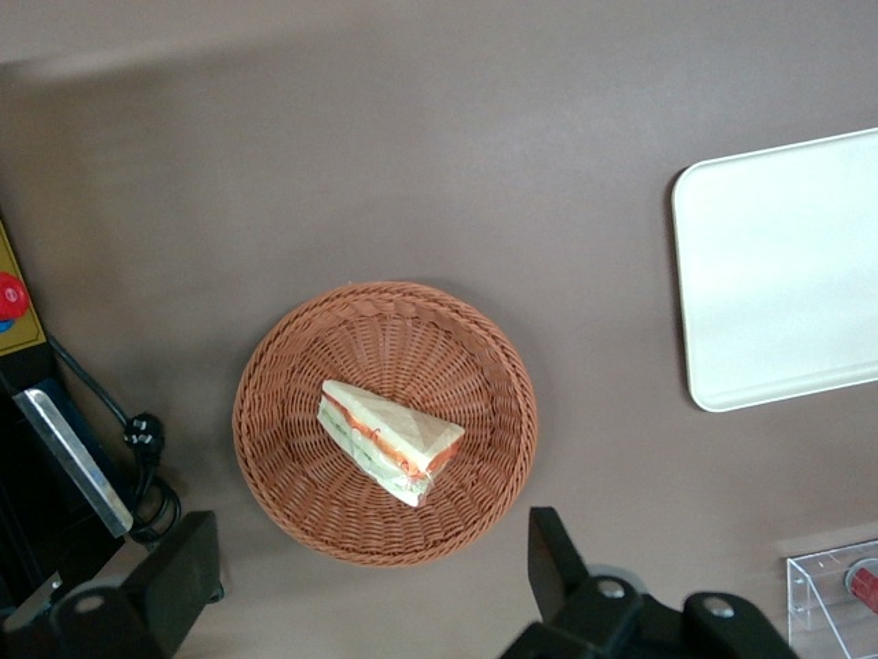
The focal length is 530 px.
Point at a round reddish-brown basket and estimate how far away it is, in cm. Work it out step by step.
Position in the image: (401, 339)
Endpoints: (233, 423), (535, 423)
Size in pixels = 535 - 233 = 302 px
Actual size ≈ 28.9 cm
Distance from the camera = focal length × actual size / size in pixels = 530 × 28.9 / 302 = 50.7 cm
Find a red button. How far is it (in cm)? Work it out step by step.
Position in the image: (14, 295)
Endpoints: (15, 276), (15, 317)
Size in pixels = 317 - 276 = 41 px
Actual size ≈ 3.6 cm
Distance from the camera = focal length × actual size / size in pixels = 530 × 3.6 / 41 = 46.5 cm
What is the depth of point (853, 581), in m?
0.632
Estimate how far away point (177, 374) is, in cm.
54.7
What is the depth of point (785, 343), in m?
0.571
